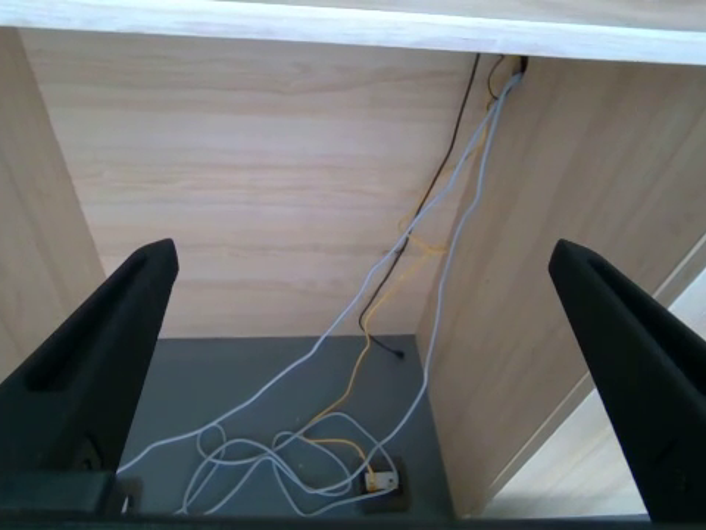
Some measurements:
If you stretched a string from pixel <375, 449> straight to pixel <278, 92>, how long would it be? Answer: Taking depth into account, pixel <375, 449> and pixel <278, 92> are 74.9 centimetres apart.
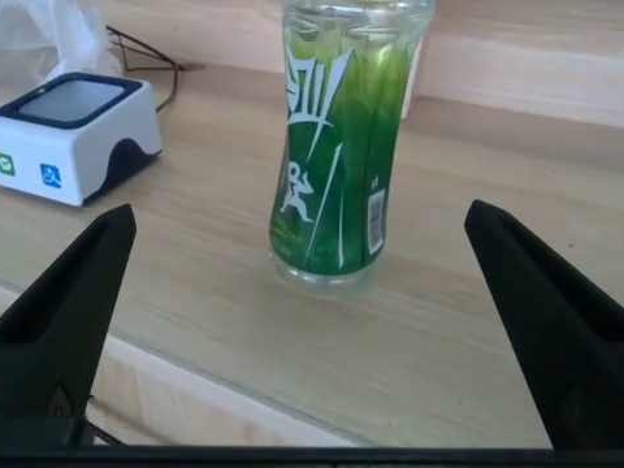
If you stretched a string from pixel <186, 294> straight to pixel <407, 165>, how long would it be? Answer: Taking depth into account, pixel <186, 294> and pixel <407, 165> are 25.8 centimetres apart.
